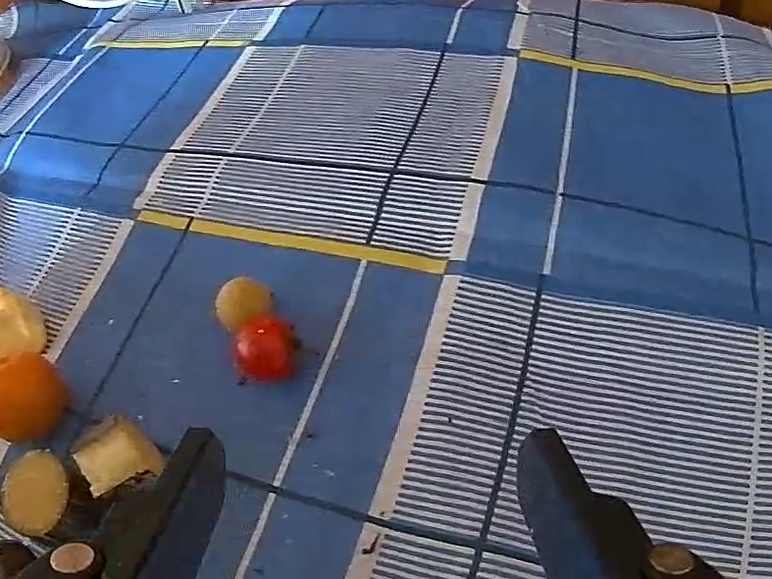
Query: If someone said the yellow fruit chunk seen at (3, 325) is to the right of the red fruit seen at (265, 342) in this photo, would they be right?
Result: No
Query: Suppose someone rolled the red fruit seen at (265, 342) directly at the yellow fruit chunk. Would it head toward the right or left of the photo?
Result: Left
